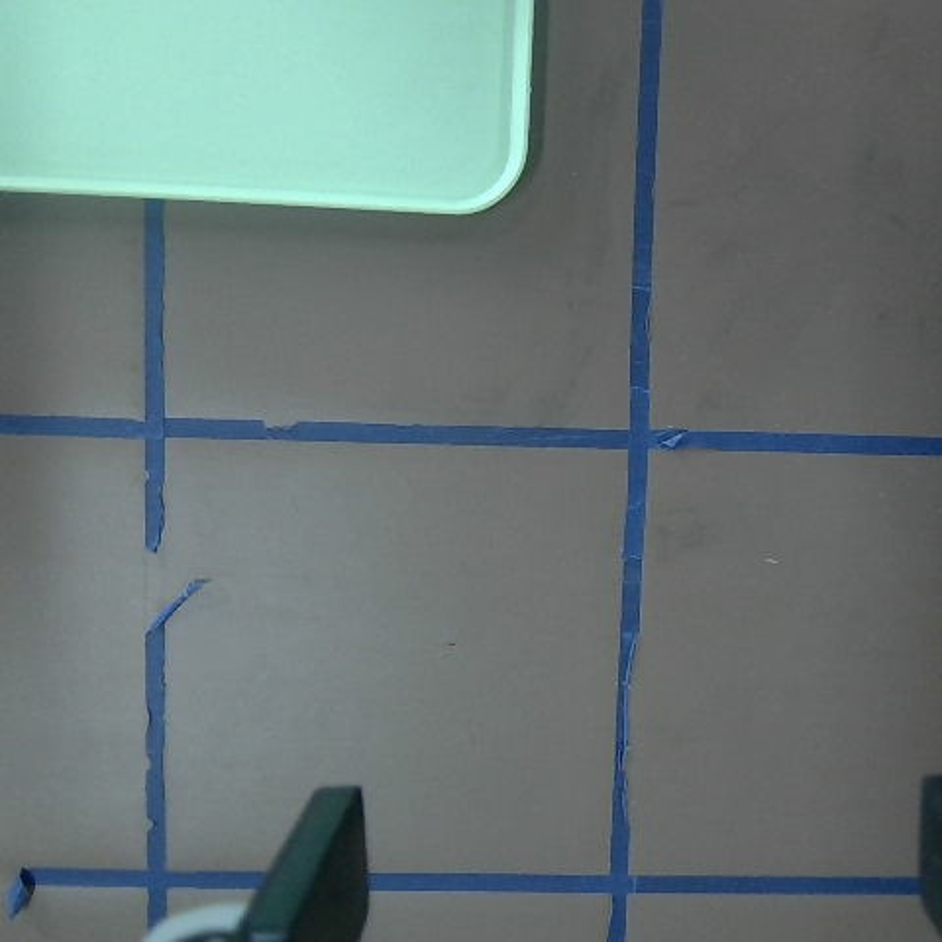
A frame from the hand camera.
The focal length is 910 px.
- image from the wrist: is it up or down to get on the pale-green rectangular tray at (301, 103)
- Up
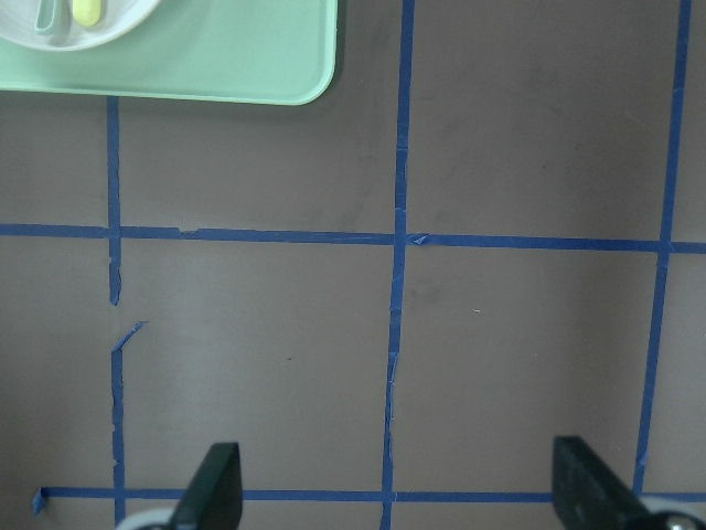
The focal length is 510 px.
- image from the wrist: is it up or down to get on the pale-green rectangular tray at (216, 50)
- Up
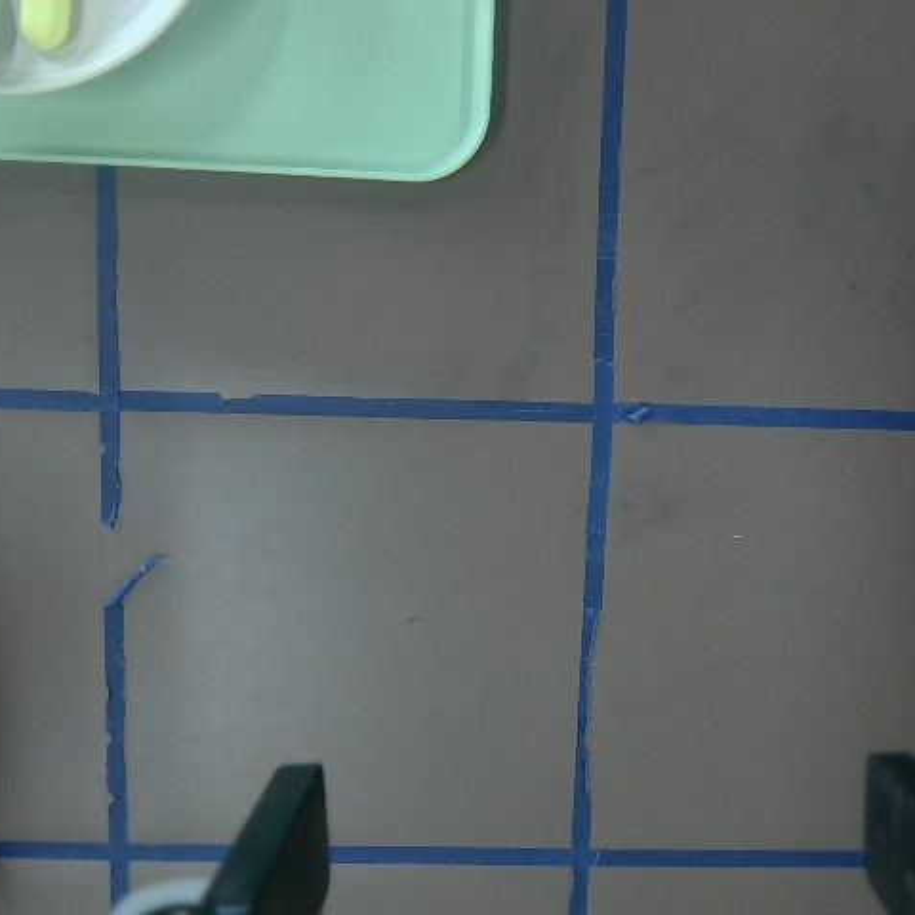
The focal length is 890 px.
- image from the wrist: is it up or down to get on the pale-green rectangular tray at (284, 86)
- Up
